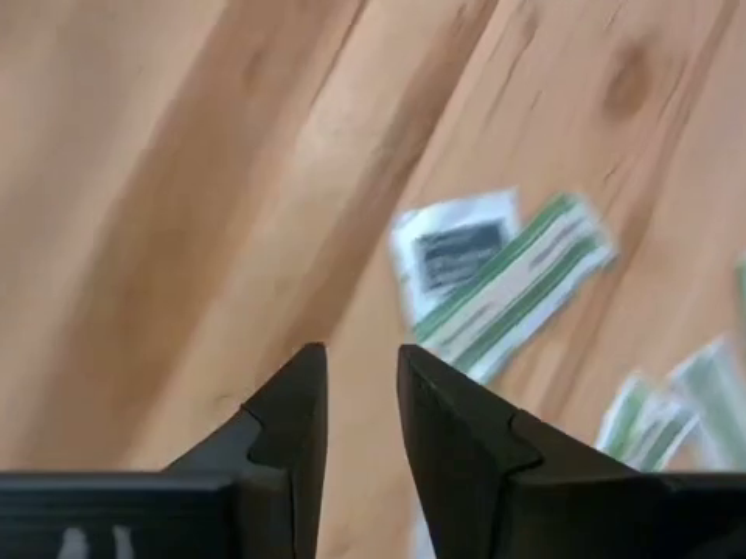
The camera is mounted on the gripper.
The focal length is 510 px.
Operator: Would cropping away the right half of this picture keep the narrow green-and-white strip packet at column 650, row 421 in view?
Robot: no
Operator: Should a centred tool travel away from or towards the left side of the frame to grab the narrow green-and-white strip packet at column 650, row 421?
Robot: away from
